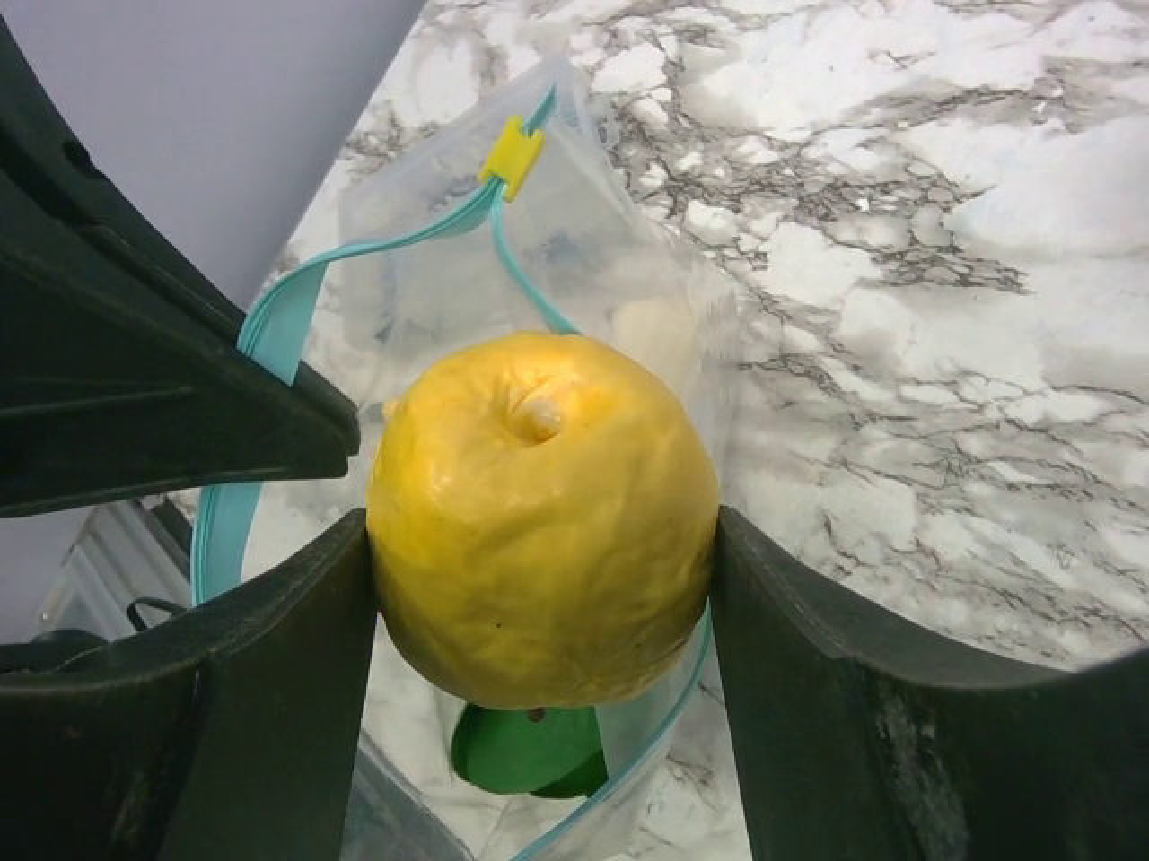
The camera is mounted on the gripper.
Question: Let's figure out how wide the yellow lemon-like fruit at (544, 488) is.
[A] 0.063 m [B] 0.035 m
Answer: [A]

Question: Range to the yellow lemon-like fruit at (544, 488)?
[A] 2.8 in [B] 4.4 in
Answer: [B]

